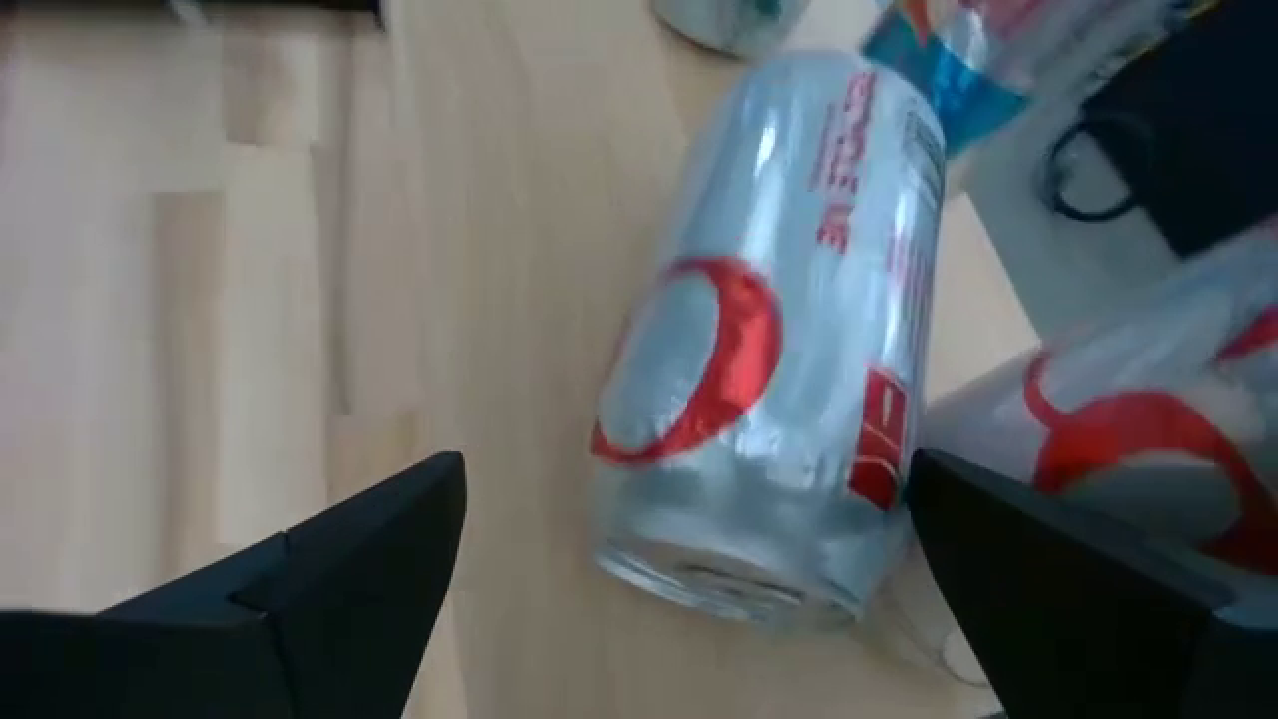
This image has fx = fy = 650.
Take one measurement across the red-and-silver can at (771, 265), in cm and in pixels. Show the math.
Real span ≈ 11.9 cm
Endpoints: (734, 615), (795, 53)
Span in the image = √((795 − 734)² + (615 − 53)²) = 565 px
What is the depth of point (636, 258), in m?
0.191
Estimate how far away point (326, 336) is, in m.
0.306
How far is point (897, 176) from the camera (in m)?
0.129
